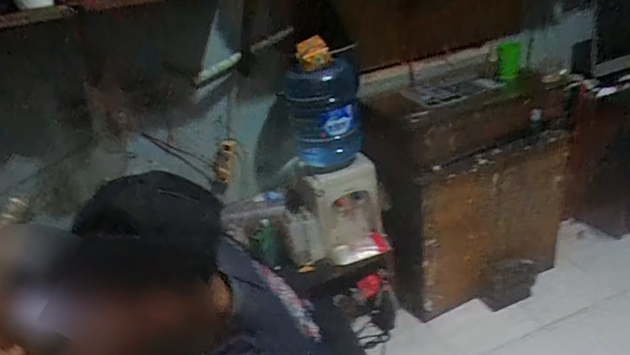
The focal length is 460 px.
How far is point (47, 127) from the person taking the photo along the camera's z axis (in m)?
1.541

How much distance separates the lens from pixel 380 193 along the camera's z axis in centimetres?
186.3

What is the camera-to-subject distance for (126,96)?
5.232 ft

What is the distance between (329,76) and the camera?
5.444ft

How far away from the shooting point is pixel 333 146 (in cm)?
172.4

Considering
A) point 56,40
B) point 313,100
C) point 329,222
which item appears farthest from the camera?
point 329,222

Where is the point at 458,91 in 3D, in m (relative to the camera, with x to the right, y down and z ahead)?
(0.591, -0.355, 1.876)

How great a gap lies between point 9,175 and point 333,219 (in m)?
1.173

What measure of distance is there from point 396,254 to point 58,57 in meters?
1.414

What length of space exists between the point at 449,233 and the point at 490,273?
0.294m

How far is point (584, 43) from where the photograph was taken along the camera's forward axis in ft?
6.795

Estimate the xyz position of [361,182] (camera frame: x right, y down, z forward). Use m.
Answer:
(0.188, 0.022, 1.832)

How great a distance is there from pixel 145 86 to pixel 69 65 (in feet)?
0.808

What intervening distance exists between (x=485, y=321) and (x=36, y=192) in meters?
1.819

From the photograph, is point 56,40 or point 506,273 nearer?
point 56,40

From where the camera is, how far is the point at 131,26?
1.411 m

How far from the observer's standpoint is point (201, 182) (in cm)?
196.3

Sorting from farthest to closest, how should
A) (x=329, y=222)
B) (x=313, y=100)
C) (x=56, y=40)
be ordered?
(x=329, y=222)
(x=313, y=100)
(x=56, y=40)

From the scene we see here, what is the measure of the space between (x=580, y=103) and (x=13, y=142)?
7.383 feet

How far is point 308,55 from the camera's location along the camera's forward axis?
5.220ft

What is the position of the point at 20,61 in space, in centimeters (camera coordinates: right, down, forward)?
(-87.6, -34.5, 135.4)

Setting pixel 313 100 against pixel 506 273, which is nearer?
pixel 313 100

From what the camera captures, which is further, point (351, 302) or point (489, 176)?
point (351, 302)
